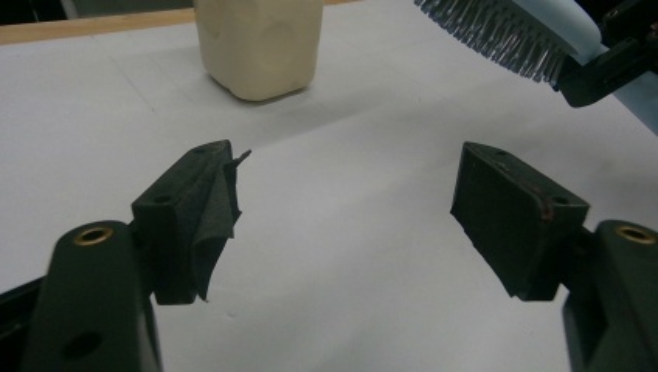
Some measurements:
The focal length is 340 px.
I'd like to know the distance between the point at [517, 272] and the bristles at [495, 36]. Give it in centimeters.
15.1 centimetres
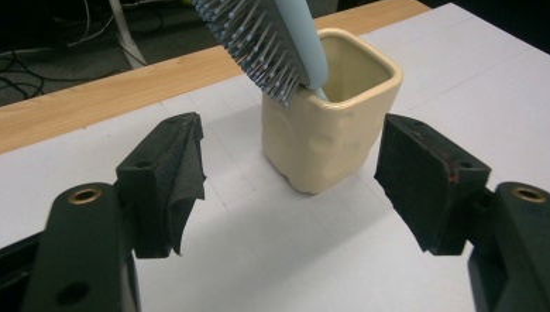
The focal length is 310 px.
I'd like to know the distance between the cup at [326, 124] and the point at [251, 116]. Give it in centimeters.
15.0 centimetres
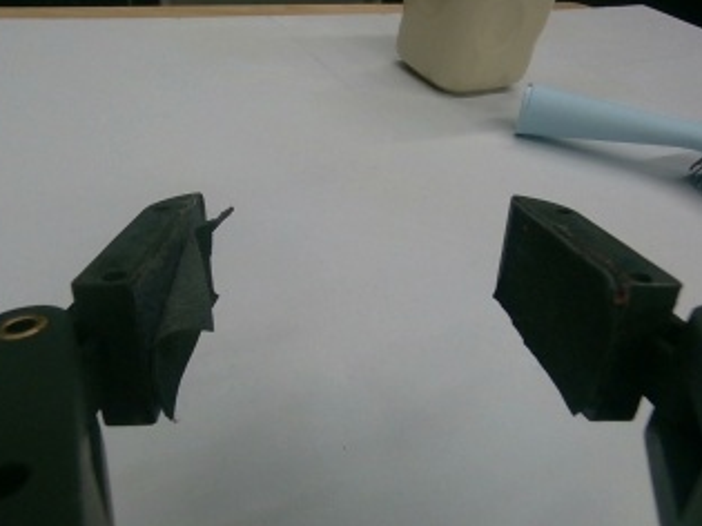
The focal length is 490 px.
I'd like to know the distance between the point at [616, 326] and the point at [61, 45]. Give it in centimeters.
38.3 centimetres
